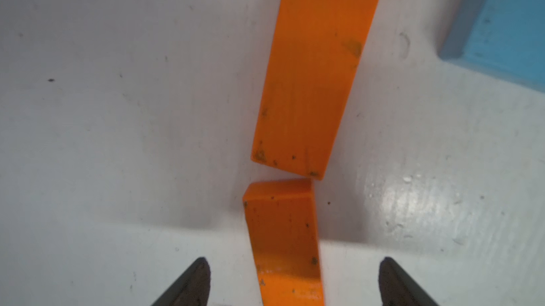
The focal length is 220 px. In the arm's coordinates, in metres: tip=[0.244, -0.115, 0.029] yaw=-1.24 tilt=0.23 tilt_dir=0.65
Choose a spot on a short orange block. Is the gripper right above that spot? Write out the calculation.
Short orange block: at (282, 235)
Spot straight below the gripper: (284, 263)
Offset right in the image ≈ -0.001 m
Offset up in the image ≈ 0.014 m
Image right, in the arm's axes = (cos(yaw), sin(yaw)) = (cos(-1.24), sin(-1.24)) = (0.325, -0.946)
Image up, in the arm's axes = (-sin(yaw), cos(yaw)) = (0.946, 0.325)
Move = offset right · image right + offset up · image up = -0.001 · (0.325, -0.946) + 0.014 · (0.946, 0.325) = (0.013, 0.005) m
Target = tip + move = (0.244, -0.115) + (0.013, 0.005) = (0.257, -0.110) m
Distance to move = √(0.013² + 0.005²) = 0.014 m
Lined up (within 0.02 m)? 0.014 < 0.02, so yes
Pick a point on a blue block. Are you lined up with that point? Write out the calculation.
Blue block: at (527, 20)
Spot straight below the gripper: (284, 263)
Offset right in the image ≈ 0.071 m
Offset up in the image ≈ 0.088 m
Image right, in the arm's axes = (cos(yaw), sin(yaw)) = (cos(-1.24), sin(-1.24)) = (0.325, -0.946)
Image up, in the arm's axes = (-sin(yaw), cos(yaw)) = (0.946, 0.325)
Move = offset right · image right + offset up · image up = 0.071 · (0.325, -0.946) + 0.088 · (0.946, 0.325) = (0.106, -0.039) m
Target = tip + move = (0.244, -0.115) + (0.106, -0.039) = (0.350, -0.154) m
Distance to move = √(0.106² + (-0.039)²) = 0.113 m
Lined up (within 0.02 m)? 0.113 ≥ 0.02, so no
